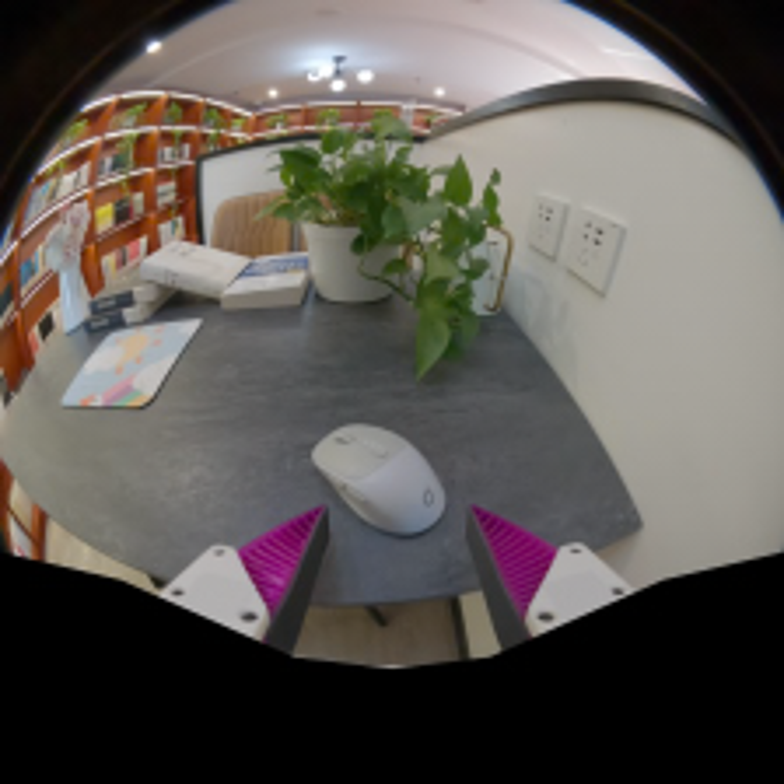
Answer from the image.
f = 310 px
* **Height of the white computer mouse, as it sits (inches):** 1.5
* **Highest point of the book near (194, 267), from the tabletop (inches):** 3.8
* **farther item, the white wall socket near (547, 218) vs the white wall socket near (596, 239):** white wall socket near (547, 218)
